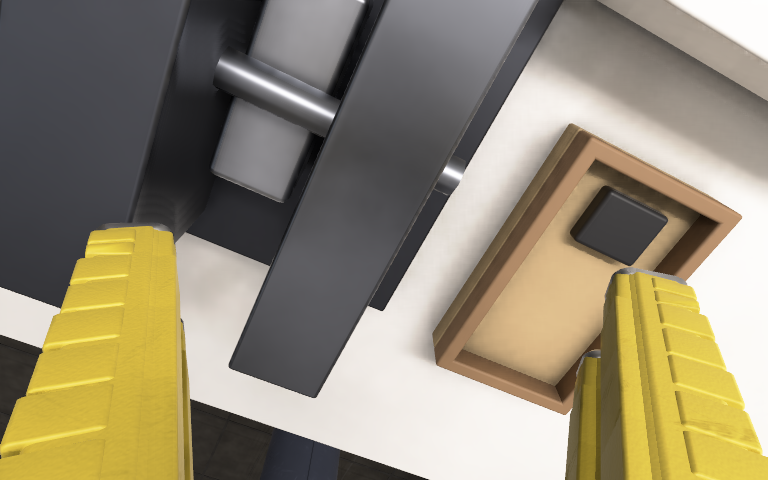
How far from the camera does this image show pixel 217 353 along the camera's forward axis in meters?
0.378

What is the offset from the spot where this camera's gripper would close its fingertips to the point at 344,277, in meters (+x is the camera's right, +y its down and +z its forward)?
(-0.016, -0.006, 0.031)

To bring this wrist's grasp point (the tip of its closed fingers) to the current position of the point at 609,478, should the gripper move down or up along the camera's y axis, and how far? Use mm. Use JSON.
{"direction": "down", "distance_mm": 20}

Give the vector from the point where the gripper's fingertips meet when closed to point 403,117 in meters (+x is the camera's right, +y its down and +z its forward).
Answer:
(0.004, -0.059, 0.005)

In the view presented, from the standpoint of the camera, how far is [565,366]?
357 mm

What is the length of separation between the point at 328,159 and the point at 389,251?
0.130 feet

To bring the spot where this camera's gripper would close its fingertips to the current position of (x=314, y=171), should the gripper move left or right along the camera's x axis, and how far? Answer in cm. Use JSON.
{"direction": "left", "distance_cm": 2.5}

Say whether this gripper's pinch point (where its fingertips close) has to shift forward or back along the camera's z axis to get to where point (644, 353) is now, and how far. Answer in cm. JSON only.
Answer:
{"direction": "back", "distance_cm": 4.5}

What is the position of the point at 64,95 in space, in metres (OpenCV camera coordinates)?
(-0.099, -0.045, 0.148)

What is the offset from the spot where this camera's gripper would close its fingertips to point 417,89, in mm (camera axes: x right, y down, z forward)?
(8, -66, 1)

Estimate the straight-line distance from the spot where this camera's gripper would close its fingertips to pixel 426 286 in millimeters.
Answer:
205

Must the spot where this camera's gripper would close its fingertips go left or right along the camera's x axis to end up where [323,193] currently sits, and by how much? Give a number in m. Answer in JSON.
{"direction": "left", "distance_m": 0.022}

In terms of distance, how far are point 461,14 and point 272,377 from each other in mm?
153

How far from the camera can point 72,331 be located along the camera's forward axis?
0.087 metres

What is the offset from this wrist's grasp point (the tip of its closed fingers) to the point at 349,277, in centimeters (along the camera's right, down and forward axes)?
(-1.5, -0.6, 3.1)

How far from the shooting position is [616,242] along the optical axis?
0.970 ft

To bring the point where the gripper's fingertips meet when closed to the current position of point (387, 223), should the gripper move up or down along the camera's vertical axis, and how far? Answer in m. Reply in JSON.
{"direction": "up", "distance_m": 0.026}

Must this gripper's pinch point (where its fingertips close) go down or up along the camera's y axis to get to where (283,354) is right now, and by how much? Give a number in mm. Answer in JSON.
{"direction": "down", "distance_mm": 26}

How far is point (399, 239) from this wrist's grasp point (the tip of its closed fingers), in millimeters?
32

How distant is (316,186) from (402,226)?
0.107 ft
